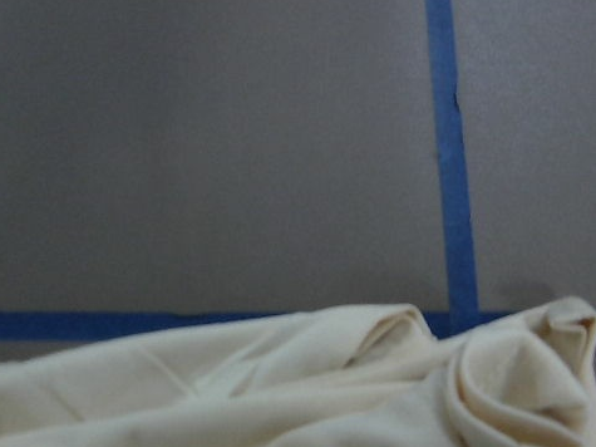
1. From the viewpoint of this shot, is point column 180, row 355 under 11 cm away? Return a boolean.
False
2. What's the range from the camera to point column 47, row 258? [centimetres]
20.7 cm.
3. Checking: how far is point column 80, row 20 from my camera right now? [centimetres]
23.1 cm.
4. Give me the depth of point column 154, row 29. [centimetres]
22.9 cm.
